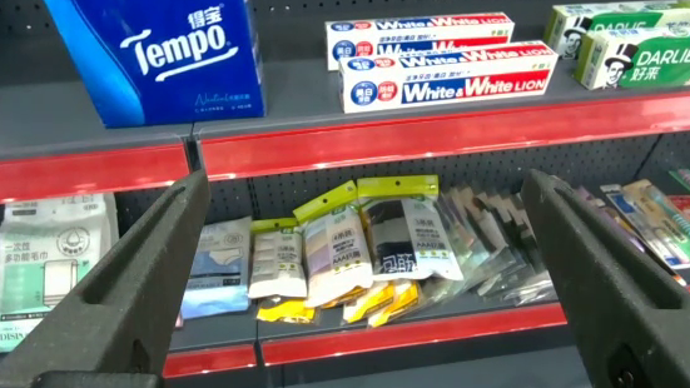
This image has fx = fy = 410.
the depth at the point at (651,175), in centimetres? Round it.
98 cm.

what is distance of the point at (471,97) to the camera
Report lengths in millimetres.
413 mm.

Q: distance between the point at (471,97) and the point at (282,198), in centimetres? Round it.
50 cm.

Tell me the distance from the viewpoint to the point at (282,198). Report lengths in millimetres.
828 mm.

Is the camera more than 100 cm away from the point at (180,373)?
No.

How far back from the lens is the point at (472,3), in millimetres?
621 mm.

